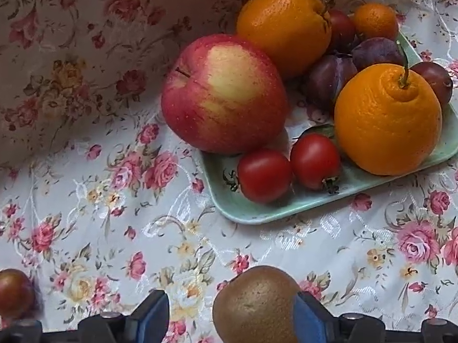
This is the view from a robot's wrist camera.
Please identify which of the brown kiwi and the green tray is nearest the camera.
the brown kiwi
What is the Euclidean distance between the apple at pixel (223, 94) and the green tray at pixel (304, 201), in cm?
8.3 cm
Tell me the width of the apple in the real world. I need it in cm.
7.5 cm
